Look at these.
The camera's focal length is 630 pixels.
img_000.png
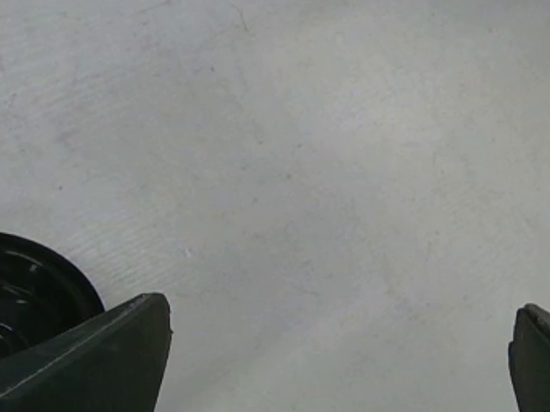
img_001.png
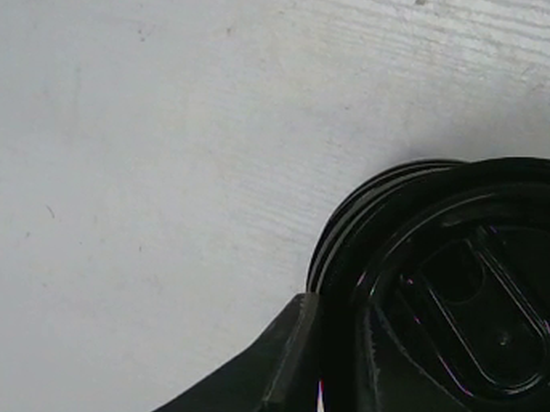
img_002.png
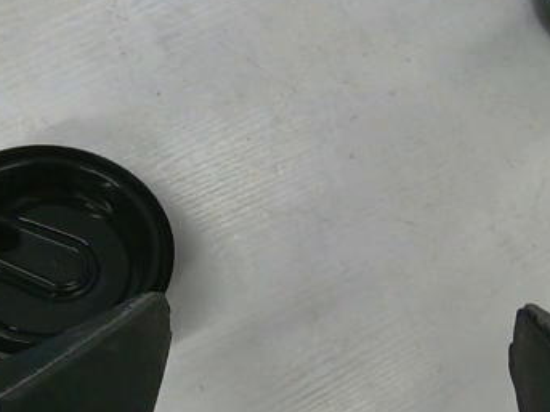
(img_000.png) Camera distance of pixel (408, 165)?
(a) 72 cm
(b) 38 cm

(b) 38 cm

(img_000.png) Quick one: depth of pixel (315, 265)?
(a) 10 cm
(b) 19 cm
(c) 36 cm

(c) 36 cm

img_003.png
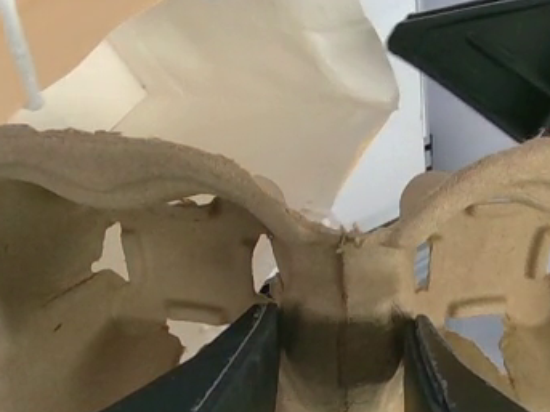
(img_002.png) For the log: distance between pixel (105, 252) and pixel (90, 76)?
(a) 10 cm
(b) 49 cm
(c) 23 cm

(a) 10 cm

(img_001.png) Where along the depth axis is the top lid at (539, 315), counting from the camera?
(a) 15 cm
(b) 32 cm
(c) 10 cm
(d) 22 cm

(a) 15 cm

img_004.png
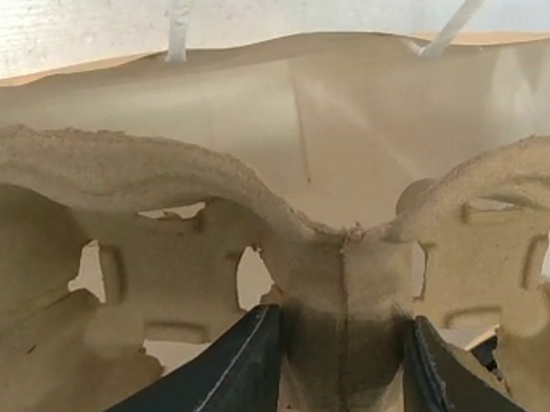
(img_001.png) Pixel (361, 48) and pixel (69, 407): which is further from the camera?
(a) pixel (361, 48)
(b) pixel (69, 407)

(b) pixel (69, 407)

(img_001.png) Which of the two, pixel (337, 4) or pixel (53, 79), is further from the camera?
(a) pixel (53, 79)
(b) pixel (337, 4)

(a) pixel (53, 79)

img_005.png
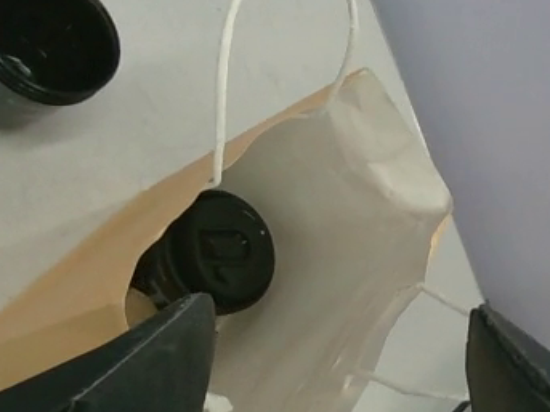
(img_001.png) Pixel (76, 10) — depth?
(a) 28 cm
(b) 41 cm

(a) 28 cm

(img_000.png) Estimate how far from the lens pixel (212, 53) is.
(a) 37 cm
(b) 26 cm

(a) 37 cm

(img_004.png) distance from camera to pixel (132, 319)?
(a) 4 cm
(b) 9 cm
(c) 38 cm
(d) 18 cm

(d) 18 cm

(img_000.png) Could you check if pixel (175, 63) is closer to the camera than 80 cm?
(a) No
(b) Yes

(b) Yes

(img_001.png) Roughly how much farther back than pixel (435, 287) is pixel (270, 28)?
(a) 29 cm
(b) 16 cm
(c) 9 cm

(c) 9 cm

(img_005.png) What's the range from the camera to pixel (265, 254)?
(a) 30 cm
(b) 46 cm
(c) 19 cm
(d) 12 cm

(b) 46 cm

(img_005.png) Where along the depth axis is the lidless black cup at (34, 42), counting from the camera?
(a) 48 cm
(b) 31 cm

(a) 48 cm

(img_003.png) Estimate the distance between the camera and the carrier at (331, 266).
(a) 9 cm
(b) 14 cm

(b) 14 cm

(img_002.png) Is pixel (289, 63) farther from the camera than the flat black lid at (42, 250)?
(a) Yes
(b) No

(a) Yes

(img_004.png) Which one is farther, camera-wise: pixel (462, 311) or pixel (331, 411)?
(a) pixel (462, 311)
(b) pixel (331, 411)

(a) pixel (462, 311)

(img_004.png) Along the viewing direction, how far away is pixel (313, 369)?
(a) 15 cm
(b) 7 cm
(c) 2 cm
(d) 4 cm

(a) 15 cm

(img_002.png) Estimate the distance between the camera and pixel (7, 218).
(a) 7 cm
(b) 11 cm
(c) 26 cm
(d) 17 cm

(c) 26 cm

